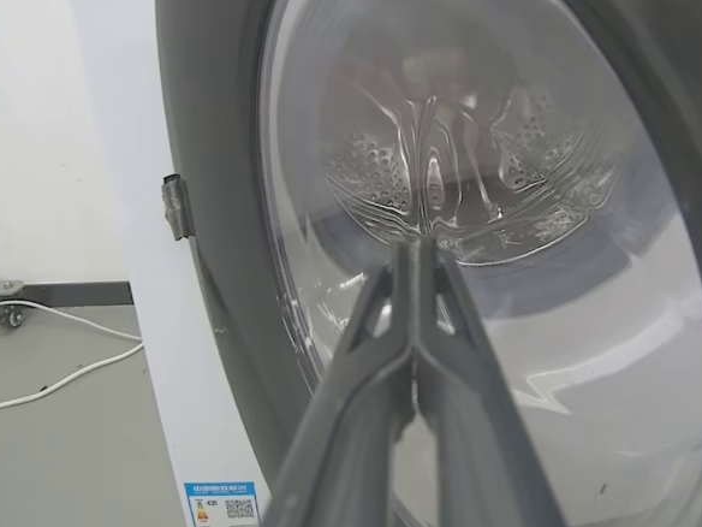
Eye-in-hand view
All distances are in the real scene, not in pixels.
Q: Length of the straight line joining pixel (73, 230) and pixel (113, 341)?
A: 8.8in.
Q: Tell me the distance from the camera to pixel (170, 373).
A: 21.7in.
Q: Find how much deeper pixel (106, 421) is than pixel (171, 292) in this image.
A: 16.5in.
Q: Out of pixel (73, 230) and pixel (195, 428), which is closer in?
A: Pixel (195, 428).
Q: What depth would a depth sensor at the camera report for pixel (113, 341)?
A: 43.6in.
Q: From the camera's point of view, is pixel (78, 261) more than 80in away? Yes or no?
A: No.
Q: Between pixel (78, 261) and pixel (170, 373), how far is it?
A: 28.9in.
